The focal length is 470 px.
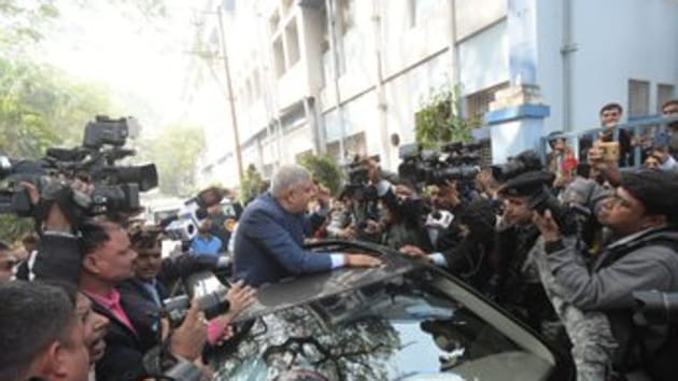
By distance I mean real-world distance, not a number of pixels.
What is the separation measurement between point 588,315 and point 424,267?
0.71m

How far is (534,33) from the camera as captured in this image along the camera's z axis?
5117 millimetres

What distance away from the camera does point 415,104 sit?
815cm

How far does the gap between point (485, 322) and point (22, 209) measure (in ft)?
6.43

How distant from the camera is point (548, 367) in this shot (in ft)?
6.14

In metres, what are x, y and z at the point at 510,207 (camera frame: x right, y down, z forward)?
(0.79, 0.08, 2.18)

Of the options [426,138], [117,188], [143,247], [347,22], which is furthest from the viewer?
[347,22]

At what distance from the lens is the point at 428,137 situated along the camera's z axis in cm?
661

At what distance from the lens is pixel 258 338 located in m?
1.83

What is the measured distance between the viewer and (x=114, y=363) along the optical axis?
64.2 inches

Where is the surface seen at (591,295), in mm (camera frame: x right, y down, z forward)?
(933, 388, 1750)

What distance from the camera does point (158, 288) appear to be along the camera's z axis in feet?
9.67

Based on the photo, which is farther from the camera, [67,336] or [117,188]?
[117,188]

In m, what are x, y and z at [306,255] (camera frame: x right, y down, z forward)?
(-0.17, 0.33, 2.42)

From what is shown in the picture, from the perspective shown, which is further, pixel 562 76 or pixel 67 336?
pixel 562 76

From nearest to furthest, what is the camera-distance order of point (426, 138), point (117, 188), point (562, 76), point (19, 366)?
point (19, 366), point (117, 188), point (562, 76), point (426, 138)

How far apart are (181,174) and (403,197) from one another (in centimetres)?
5293

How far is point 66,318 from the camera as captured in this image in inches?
44.1

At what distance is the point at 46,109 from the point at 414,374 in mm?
21780

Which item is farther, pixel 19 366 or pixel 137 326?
pixel 137 326

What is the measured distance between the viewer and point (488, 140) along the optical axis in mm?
5785

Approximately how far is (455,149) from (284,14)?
1259 centimetres

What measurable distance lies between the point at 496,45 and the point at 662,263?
16.2 feet
